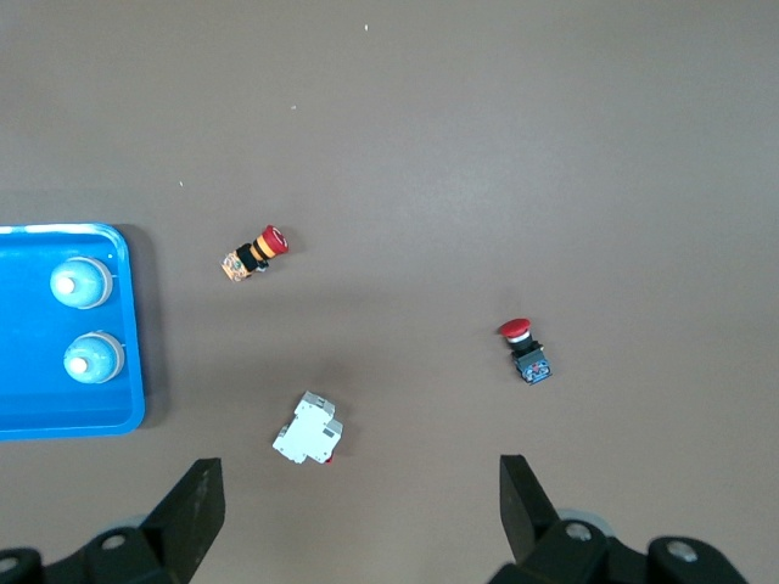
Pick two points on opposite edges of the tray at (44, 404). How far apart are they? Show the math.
Physical span ~ 26.3 cm
Opposite edges: (72, 224), (72, 436)
Span in pixels = 436 - 224 = 212 px
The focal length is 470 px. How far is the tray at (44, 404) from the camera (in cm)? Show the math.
Distance = focal length * physical span / span in pixels = 470 * 26.3 / 212 = 58.3 cm
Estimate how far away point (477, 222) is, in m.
0.58
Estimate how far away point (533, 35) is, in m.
0.56
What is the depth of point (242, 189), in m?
0.58
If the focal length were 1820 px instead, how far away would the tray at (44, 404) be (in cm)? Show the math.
Distance = focal length * physical span / span in pixels = 1820 * 26.3 / 212 = 225.8 cm
